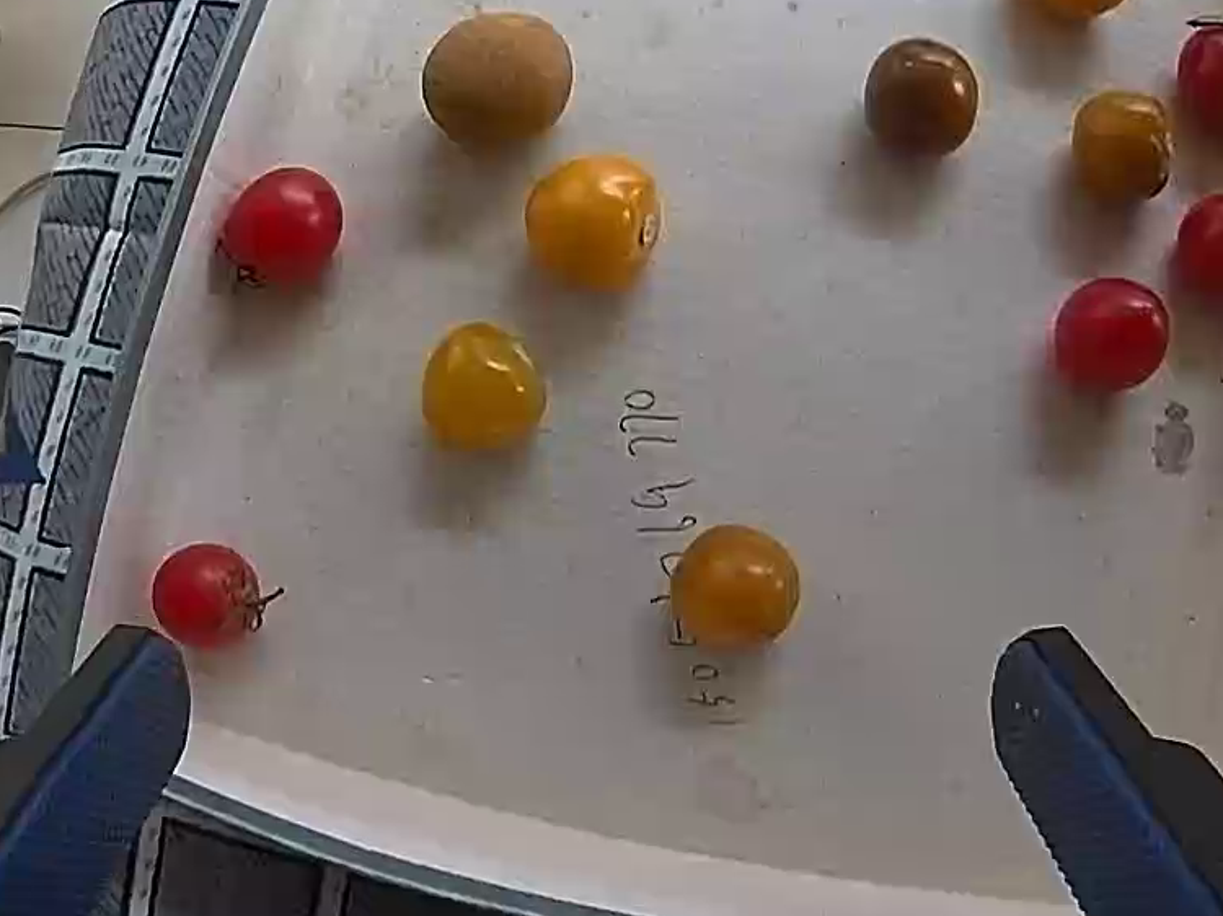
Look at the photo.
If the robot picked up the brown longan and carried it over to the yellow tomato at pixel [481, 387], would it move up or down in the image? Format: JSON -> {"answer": "down"}
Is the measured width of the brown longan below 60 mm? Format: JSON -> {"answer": true}
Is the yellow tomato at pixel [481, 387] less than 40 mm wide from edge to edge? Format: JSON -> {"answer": true}
